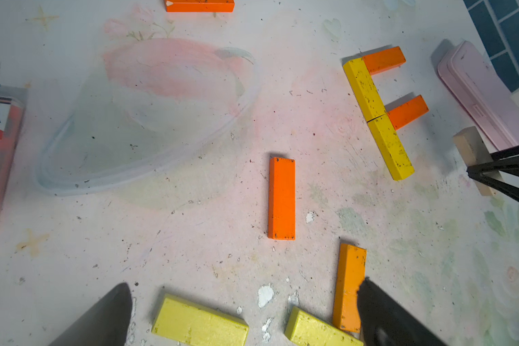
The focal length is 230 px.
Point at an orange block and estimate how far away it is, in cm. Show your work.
Position in the image: (282, 167)
Edges: (269, 198), (295, 198)
Size in the image = 295 - 269 = 26 px
Actual size ~ 3.1 cm
Distance = focal length * actual size / size in the image = 230 * 3.1 / 26 = 27.4 cm
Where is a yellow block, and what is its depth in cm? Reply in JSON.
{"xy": [400, 168], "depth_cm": 32.7}
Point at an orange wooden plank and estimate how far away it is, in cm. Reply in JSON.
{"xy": [412, 110], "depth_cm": 35.8}
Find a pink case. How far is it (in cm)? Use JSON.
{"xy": [469, 77], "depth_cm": 39.6}
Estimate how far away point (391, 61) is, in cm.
36.8
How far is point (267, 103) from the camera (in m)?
0.304
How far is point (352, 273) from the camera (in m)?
0.274
